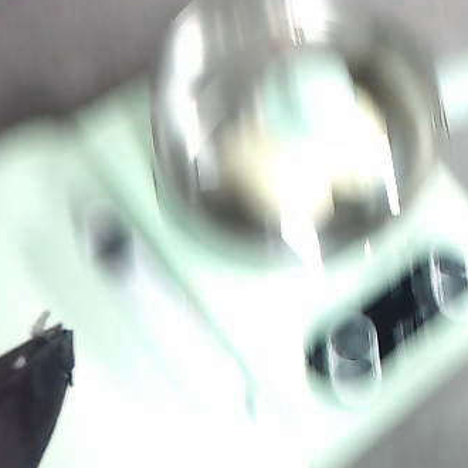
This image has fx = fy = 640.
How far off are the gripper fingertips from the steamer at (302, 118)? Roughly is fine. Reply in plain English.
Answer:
19 centimetres away.
